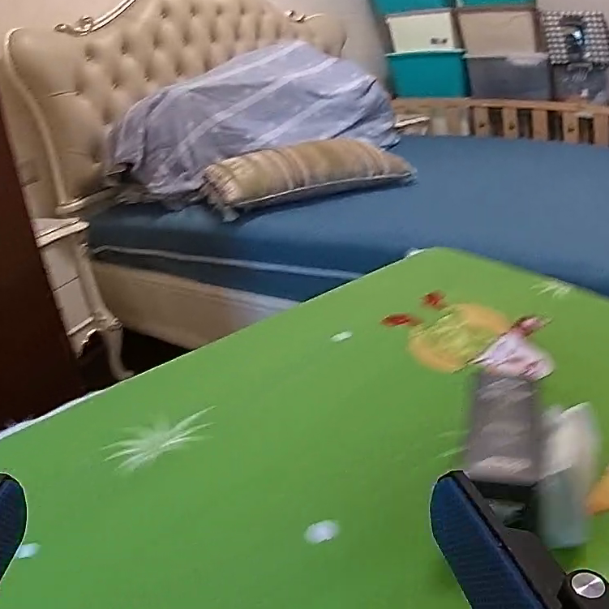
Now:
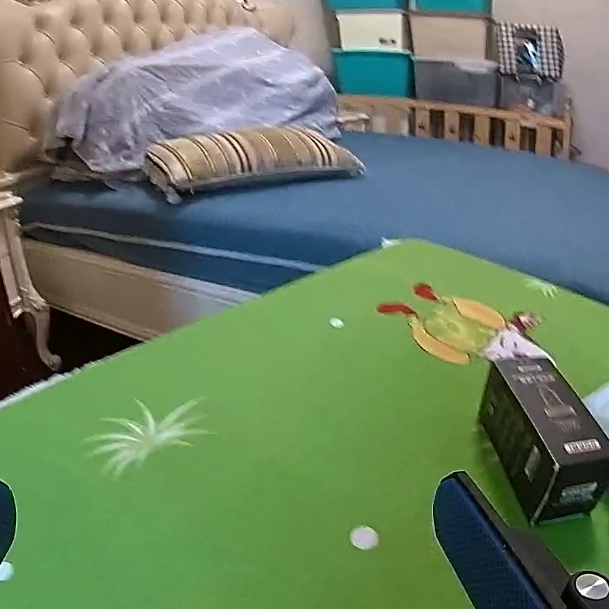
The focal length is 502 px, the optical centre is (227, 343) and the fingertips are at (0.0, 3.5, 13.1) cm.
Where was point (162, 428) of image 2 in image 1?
[172, 434]
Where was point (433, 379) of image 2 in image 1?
[423, 387]
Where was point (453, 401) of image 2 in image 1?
[438, 408]
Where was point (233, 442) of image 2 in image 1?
[231, 445]
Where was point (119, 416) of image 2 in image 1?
[136, 425]
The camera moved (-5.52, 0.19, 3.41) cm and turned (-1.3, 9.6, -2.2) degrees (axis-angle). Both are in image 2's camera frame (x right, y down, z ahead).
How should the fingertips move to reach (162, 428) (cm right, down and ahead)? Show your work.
Same point in image 1: (172, 434)
Lens distortion: small
With the camera's turn undone = (172, 434) rotated by (1.3, -9.6, 2.2) degrees = (81, 421)
Shift in x = 81 - 162 = -81 px
Pixels from centre = 81 - 227 = -146 px
Depth = (focal length * move right - pixels from centre * move ahead) / shift = (502 * (-5.52) - (-146) * 3.41) / (-81) = (-2771.04 - (-497.86)) / (-81) = -2273.18 / (-81) = 28.1 cm
Right of the camera = (x - centre x) * depth / focal length = (162 - 227) * 28.1 / 502 = -3.6 cm
Down from the camera = (y - centre y) * depth / focal length = (428 - 343) * 28.1 / 502 = 4.8 cm
From the fingertips = (right, down, depth) - fingertips = (-3.6, 4.8, 28.1) - (0.0, 3.5, 13.1) = (-3.6, 1.3, 15.0) cm
Between the fingers? no
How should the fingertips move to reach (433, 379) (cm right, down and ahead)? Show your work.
Same point in image 1: (423, 387)
Lens distortion: large, but it mostly cancels out here
With the camera's turn undone = (423, 387) rotated by (1.3, -9.6, 2.2) degrees = (329, 379)
Shift in x = 329 - 433 = -104 px
Pixels from centre = 329 - 227 = 102 px
Depth = (focal length * move right - pixels from centre * move ahead) / shift = (502 * (-5.52) - 102 * 3.41) / (-104) = (-2771.04 - 347.82) / (-104) = -3118.86 / (-104) = 30.0 cm
Right of the camera: about 13.1 cm
Down from the camera: about 2.3 cm
From the fingertips = (right, down, depth) - fingertips = (13.1, 2.3, 30.0) - (0.0, 3.5, 13.1) = (13.1, -1.2, 16.9) cm
Between the fingers? no
